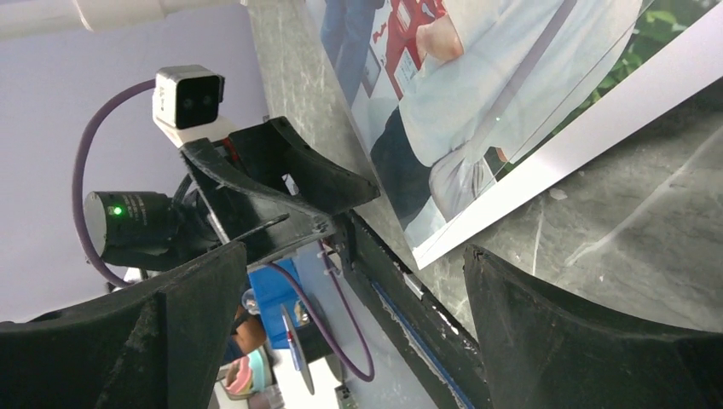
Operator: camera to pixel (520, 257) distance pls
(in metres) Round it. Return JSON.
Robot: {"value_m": 0.19}
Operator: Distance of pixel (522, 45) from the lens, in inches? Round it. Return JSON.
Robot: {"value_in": 5}
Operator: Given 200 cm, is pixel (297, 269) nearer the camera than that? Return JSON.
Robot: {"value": true}
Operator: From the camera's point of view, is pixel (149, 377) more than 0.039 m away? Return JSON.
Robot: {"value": true}
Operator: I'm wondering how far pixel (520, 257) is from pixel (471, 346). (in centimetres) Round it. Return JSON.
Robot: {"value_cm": 10}
